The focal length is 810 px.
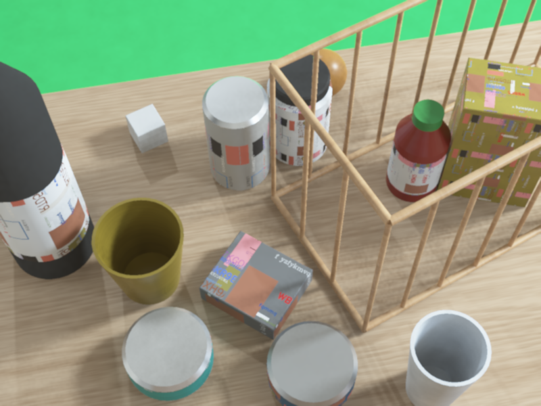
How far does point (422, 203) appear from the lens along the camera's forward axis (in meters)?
0.627

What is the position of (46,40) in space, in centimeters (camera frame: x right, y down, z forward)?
(-60.6, -44.0, 220.2)

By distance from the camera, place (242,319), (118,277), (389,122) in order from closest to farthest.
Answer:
1. (118,277)
2. (242,319)
3. (389,122)

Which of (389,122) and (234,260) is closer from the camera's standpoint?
(234,260)

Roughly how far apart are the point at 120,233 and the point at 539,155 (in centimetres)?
42.0

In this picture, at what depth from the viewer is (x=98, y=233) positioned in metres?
0.775

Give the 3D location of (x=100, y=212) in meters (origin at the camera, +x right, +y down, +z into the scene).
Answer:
(-0.185, 0.011, 0.884)

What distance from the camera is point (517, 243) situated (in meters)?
0.850

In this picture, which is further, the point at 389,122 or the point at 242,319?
the point at 389,122

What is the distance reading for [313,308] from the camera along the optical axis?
82.4 cm

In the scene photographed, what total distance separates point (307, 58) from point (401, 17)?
0.124m

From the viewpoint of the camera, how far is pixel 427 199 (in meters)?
0.628

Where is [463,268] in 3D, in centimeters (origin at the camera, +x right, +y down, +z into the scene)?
(19.9, 6.7, 83.7)

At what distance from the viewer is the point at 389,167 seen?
87.1 cm

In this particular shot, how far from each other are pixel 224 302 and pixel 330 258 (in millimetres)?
127

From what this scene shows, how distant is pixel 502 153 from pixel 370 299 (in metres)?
0.206

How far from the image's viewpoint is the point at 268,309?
31.29 inches

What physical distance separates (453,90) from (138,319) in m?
0.459

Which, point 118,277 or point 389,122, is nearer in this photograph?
point 118,277

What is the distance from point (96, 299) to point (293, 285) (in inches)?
7.99

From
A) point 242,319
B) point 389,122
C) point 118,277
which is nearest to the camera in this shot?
point 118,277

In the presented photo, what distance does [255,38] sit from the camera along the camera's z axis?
2.198 meters

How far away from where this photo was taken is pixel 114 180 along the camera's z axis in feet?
2.969
